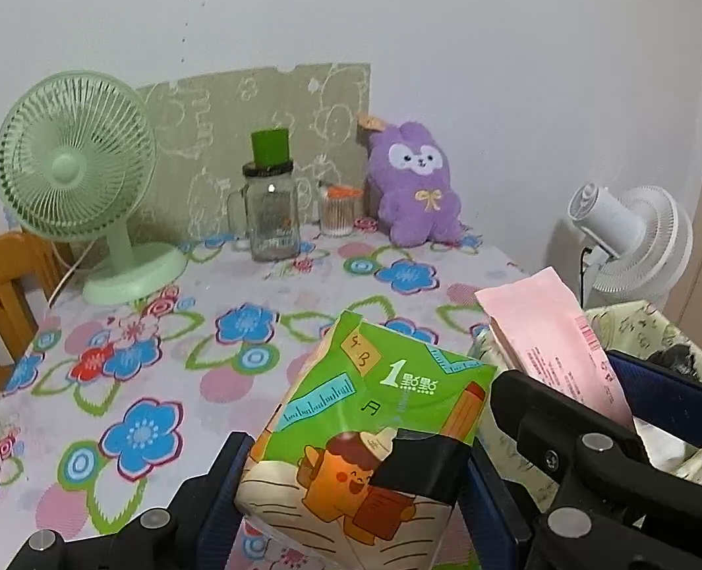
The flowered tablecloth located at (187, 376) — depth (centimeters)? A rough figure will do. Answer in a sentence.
Seen from the camera, the flowered tablecloth located at (187, 376) lies at a depth of 37 cm.
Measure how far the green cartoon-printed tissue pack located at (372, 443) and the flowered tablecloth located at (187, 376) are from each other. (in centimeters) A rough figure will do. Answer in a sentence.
The distance separating the green cartoon-printed tissue pack located at (372, 443) and the flowered tablecloth located at (187, 376) is roughly 32 cm.
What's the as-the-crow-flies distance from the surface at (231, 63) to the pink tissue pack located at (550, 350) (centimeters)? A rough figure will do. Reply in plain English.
Straight-line distance, the surface at (231, 63) to the pink tissue pack located at (550, 350): 64 cm.
